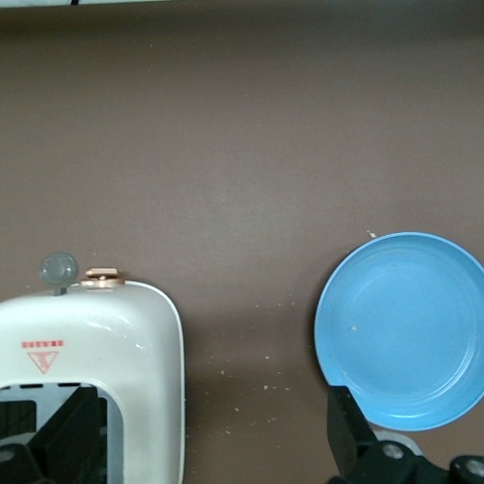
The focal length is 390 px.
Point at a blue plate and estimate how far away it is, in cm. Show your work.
Position in the image: (409, 327)
Edge pixels: (340, 264), (482, 395)
Span in the image = √((482 − 340)² + (395 − 264)²) = 193 px
True span ≈ 19.7 cm
Depth = focal length × true span ÷ span in the image = 390 × 19.7 ÷ 193 = 39.8 cm
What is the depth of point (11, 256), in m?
0.383
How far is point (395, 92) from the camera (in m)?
0.425
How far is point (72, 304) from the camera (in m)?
0.235
